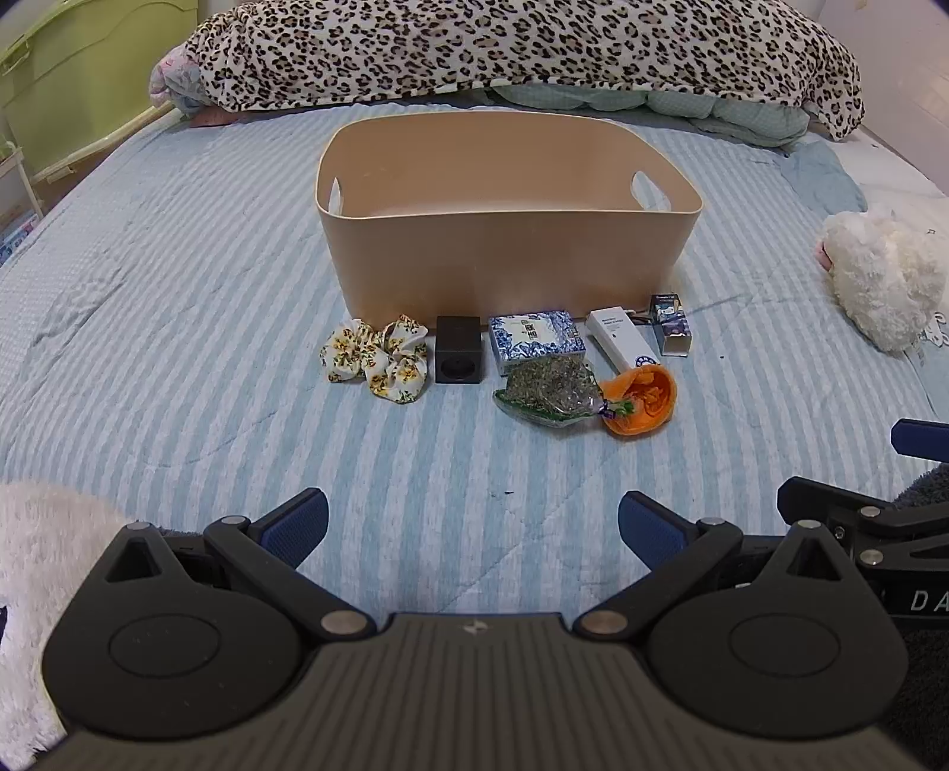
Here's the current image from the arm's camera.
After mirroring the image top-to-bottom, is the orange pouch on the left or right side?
Right.

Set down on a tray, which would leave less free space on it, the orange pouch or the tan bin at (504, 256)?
The tan bin.

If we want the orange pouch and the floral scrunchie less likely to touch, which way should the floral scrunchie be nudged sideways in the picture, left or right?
Left.

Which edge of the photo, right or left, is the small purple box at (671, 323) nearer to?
Right.

